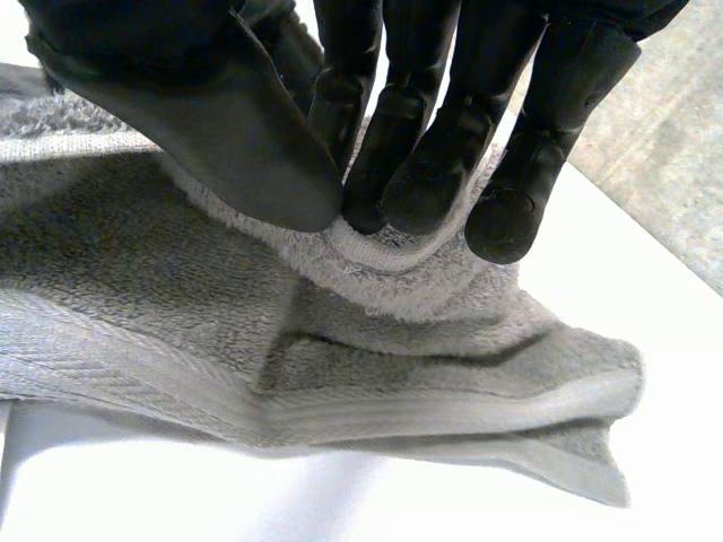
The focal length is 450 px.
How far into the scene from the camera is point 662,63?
592 mm

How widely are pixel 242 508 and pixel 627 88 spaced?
0.718m

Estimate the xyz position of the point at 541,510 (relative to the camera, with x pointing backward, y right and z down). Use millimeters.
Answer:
(-220, 92, 122)

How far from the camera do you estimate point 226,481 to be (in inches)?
6.82

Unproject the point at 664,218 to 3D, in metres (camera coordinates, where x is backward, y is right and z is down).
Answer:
(-0.610, 0.425, -0.068)

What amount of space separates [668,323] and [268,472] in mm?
431

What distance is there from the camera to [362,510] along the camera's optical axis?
0.183m

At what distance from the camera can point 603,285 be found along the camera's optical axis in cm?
44.0

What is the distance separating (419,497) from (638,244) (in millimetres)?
522

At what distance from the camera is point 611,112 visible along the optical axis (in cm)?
64.9

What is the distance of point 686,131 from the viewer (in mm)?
580

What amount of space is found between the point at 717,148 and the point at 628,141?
4.20 inches

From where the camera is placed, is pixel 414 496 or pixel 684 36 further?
pixel 684 36

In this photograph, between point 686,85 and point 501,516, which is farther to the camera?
point 686,85

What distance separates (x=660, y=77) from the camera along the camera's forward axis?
596 mm

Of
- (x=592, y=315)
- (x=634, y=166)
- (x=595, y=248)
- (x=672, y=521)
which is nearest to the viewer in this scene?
(x=672, y=521)

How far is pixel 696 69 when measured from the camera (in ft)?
1.855

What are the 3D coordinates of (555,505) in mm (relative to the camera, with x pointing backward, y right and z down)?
(-226, 101, 122)

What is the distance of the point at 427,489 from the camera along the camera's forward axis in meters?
0.202

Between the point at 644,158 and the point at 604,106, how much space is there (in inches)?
3.90

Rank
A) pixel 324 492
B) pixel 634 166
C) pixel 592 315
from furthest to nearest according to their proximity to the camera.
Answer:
pixel 634 166, pixel 592 315, pixel 324 492

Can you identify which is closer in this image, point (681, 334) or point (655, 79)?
point (681, 334)

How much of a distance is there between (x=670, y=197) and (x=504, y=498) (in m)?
0.565
